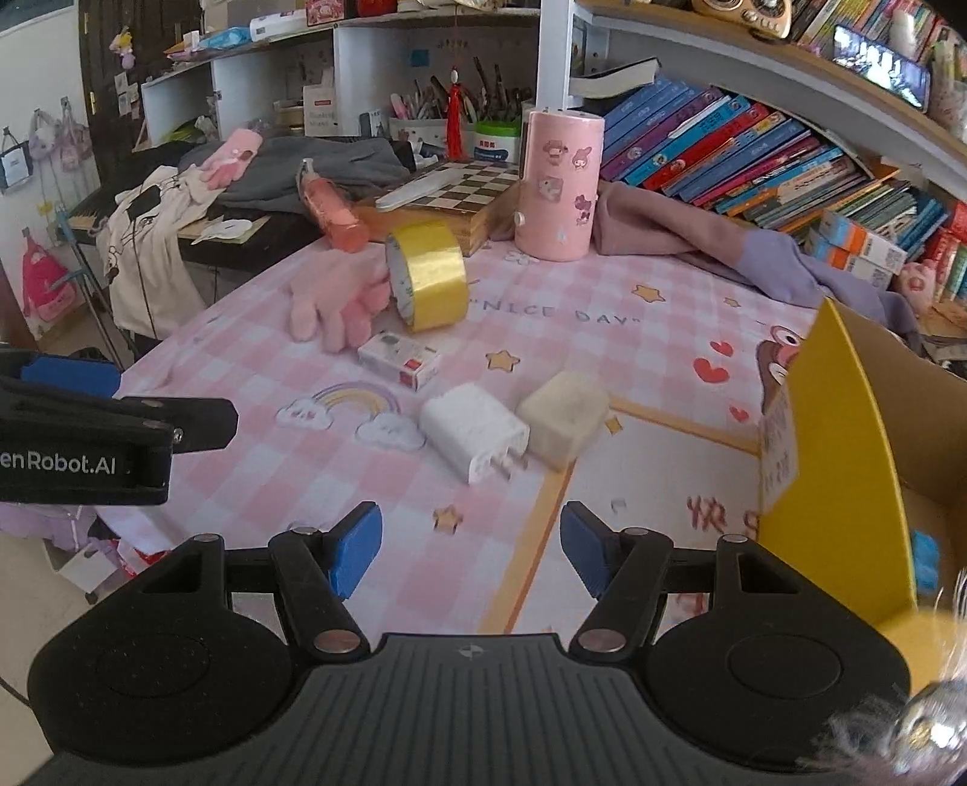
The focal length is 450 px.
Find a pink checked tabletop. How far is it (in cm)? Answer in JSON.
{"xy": [254, 435], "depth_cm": 27.5}
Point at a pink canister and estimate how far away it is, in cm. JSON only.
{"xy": [559, 181], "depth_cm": 40.7}
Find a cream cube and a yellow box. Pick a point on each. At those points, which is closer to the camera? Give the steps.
Cream cube: at (565, 416), depth ≈ 25.7 cm
Yellow box: at (840, 483), depth ≈ 14.7 cm
Comparison: 14.7 < 25.7
Closer: yellow box
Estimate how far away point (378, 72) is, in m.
0.72
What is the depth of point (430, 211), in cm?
45.0
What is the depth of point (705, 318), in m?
0.40
